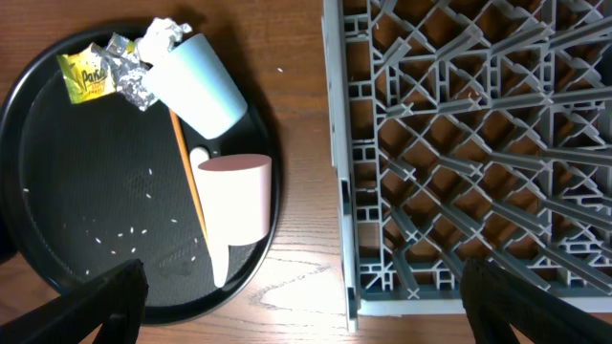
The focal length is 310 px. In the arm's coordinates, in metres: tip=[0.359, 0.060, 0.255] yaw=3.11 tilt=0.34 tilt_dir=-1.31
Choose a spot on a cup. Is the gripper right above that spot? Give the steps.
Cup: at (187, 80)
Going straight down, the gripper lands at: (327, 176)
Error right in the picture: about -0.132 m
Error up in the picture: about 0.099 m
Picture right, in the arm's axes = (cos(yaw), sin(yaw)) = (cos(3.11), sin(3.11)) = (-1.000, 0.032)
Picture up, in the arm's axes = (-sin(yaw), cos(yaw)) = (-0.032, -1.000)
Move = error right * picture right + error up * picture up = -0.132 * (-1.000, 0.032) + 0.099 * (-0.032, -1.000) = (0.129, -0.103) m
Goal = tip + move = (0.359, 0.060) + (0.129, -0.103) = (0.488, -0.043) m
Distance to move = sqrt(0.129^2 + (-0.103)^2) = 0.165 m
Lined up (within 0.02 m)? 0.165 >= 0.02, so no
